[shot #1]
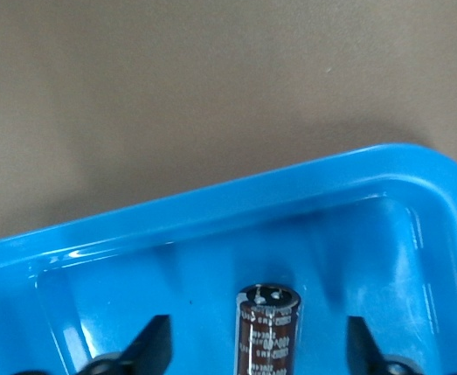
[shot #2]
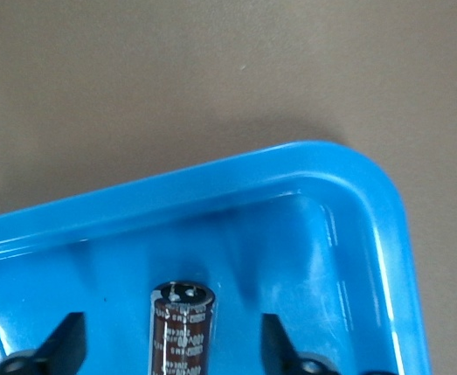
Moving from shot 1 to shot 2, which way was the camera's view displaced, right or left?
right
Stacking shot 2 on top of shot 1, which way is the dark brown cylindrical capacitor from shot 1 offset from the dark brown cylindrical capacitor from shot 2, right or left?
right
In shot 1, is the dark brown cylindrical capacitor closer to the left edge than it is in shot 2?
no
